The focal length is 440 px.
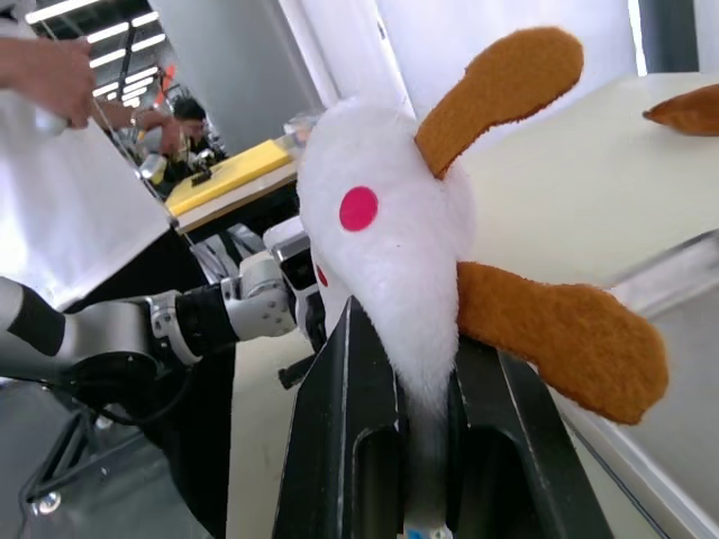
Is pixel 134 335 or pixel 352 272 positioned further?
pixel 134 335

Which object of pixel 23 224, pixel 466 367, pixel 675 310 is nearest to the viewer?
pixel 466 367

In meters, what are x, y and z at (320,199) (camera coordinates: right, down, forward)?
(-0.008, -0.014, 0.094)

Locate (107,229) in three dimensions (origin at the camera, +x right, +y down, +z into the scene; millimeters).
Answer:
(-450, -63, 792)

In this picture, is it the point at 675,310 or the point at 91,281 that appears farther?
the point at 91,281

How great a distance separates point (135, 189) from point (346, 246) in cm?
88.2

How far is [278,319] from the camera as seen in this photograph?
15.41 inches

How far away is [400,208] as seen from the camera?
0.078 m

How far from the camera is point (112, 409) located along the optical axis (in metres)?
0.380

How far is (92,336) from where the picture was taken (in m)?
0.347

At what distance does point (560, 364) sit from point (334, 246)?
45mm

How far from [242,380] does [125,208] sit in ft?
1.752

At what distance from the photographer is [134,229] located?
83.0cm

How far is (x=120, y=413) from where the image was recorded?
0.387 m

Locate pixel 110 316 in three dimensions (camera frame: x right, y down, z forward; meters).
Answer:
(-0.202, 0.042, 0.360)

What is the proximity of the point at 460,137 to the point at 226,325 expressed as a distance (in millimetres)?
345

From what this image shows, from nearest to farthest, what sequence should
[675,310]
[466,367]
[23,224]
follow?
1. [466,367]
2. [675,310]
3. [23,224]

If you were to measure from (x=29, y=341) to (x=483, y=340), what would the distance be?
13.97 inches

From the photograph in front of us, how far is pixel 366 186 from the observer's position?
84mm

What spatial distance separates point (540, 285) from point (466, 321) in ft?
0.039

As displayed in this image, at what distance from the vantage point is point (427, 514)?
6.4 cm

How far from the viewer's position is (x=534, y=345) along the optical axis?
0.061 m

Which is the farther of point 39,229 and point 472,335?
point 39,229
